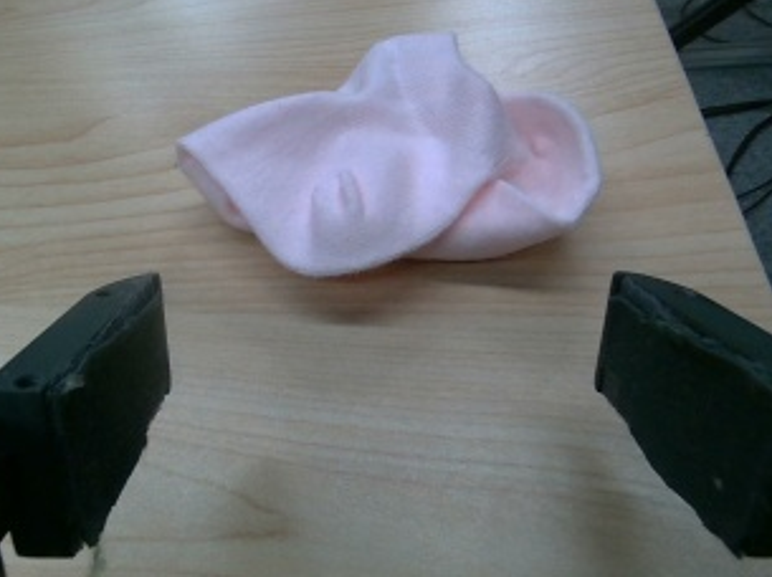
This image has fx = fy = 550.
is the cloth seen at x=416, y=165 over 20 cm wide No.
